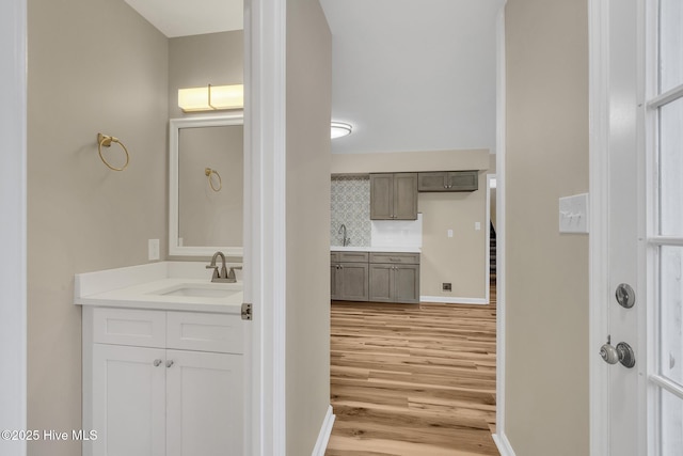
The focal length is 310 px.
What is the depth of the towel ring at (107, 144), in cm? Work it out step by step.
Edges: (113, 136), (113, 171)
Real size ≈ 17.4 cm
Size in pixels = 171 - 136 = 35 px
Distance = focal length × real size / size in pixels = 310 × 17.4 / 35 = 154.1 cm
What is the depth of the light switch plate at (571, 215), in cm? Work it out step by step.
Edges: (574, 195), (574, 233)
Real size ≈ 12.4 cm
Size in pixels = 233 - 195 = 38 px
Distance = focal length × real size / size in pixels = 310 × 12.4 / 38 = 101.2 cm
